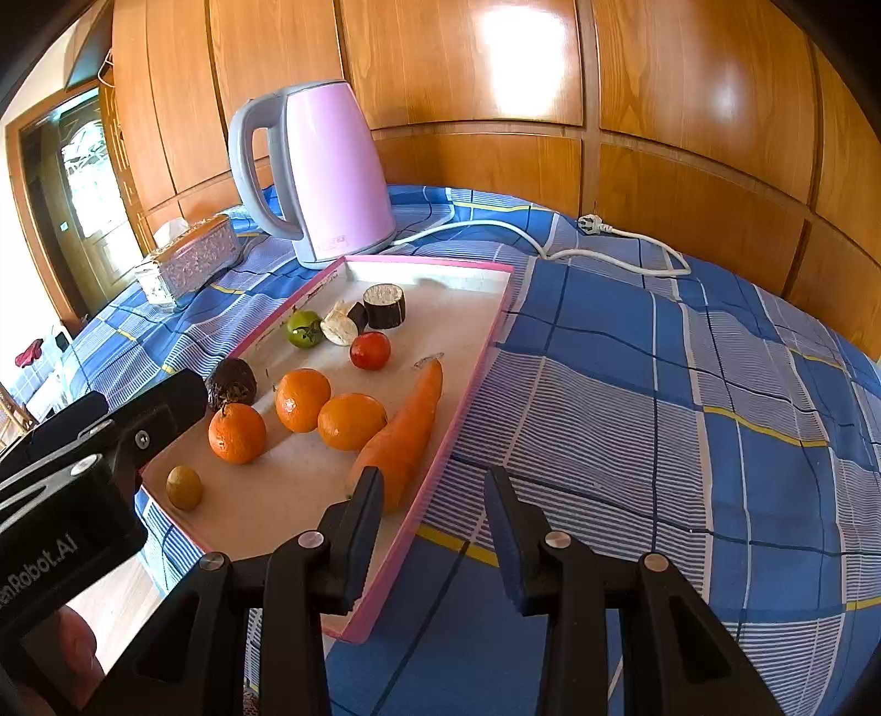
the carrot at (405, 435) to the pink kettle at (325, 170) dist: 315 millimeters
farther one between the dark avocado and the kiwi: The dark avocado
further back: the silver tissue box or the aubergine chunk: The silver tissue box
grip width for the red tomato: 30 millimeters
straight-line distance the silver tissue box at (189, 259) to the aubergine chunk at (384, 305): 385 millimeters
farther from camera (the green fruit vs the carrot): The green fruit
